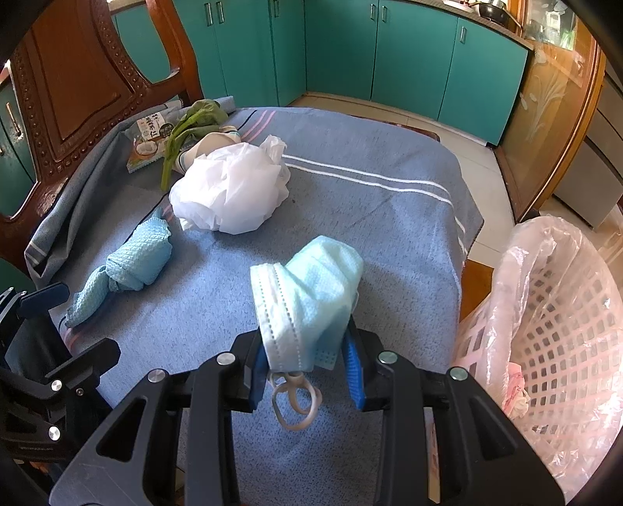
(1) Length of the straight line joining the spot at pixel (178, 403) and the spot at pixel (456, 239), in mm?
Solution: About 201 mm.
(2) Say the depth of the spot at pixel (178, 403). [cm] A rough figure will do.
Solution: About 6 cm.
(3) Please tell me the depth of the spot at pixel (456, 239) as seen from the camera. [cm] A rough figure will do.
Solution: Depth: 16 cm.
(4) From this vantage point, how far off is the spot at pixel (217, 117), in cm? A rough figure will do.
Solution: The camera is 22 cm from the spot at pixel (217, 117).
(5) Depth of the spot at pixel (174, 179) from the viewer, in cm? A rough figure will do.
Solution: Close to 22 cm.
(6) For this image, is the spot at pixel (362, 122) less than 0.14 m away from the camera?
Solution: No.
